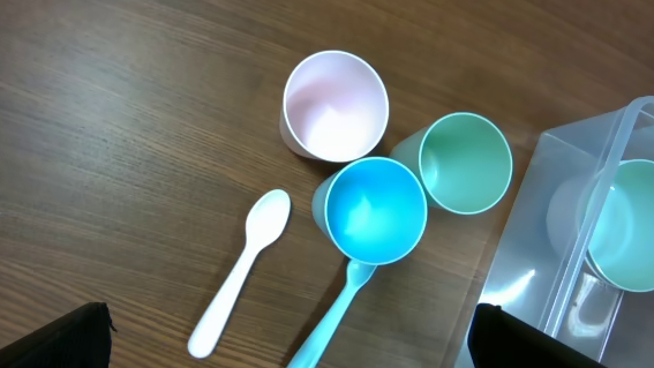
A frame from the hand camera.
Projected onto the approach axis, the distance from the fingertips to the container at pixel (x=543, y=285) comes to 161mm.
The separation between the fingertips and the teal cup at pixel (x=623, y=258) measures 429mm.
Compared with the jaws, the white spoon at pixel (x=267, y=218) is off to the left.
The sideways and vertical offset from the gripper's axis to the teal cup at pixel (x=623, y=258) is 329mm to the right and 152mm down.
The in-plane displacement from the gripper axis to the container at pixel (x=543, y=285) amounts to 200mm to the right and 126mm down.
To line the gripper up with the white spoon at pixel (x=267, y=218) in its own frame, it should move 22mm to the left and 95mm down.
